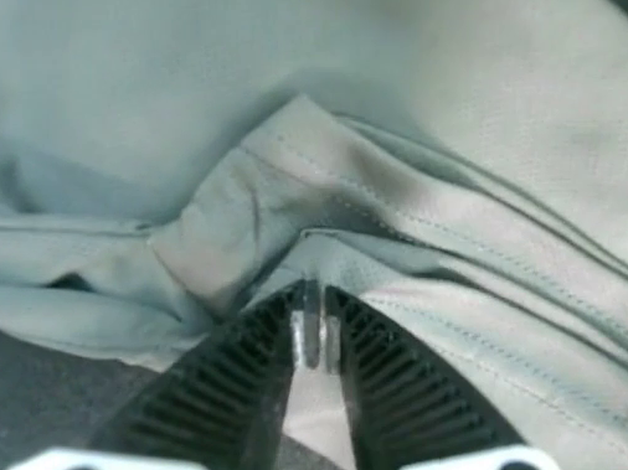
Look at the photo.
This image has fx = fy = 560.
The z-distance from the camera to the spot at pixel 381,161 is 13.1 centimetres.
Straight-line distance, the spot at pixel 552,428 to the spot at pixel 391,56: 10.6 centimetres.
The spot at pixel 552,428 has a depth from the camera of 14.8 centimetres.
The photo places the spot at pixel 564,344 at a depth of 14.1 centimetres.
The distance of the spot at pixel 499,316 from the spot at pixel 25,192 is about 12.6 centimetres.
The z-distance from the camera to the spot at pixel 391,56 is 12.5 centimetres.
